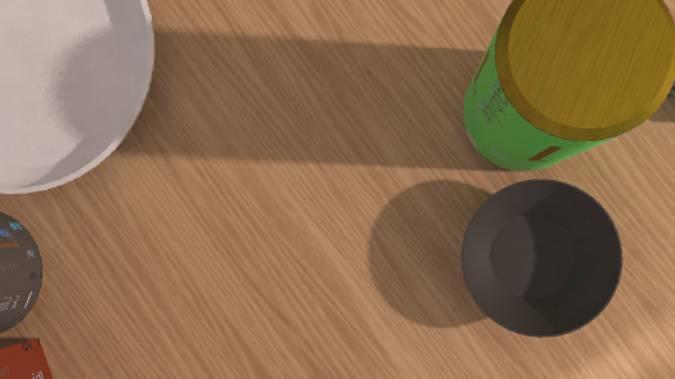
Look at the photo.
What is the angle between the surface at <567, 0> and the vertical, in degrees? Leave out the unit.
90

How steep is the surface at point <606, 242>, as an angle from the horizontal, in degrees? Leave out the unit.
55

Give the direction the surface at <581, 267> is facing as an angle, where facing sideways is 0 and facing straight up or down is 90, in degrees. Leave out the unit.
42

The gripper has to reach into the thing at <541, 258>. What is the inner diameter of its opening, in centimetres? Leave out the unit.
7.8

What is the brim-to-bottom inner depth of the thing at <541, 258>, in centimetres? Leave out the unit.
2.1

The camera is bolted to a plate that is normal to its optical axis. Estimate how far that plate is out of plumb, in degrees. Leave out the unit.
83

